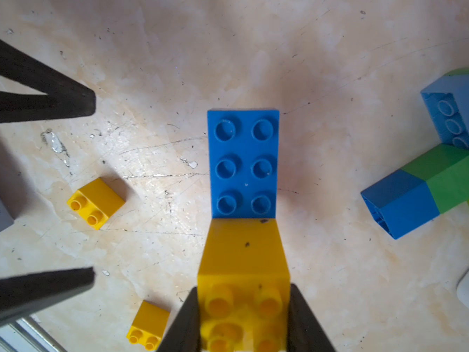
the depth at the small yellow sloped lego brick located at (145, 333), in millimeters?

222 mm

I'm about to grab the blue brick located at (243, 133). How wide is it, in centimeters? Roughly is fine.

3 cm

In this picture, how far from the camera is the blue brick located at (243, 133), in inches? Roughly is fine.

4 in

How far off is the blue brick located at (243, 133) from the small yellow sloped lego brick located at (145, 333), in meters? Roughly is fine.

0.22 m

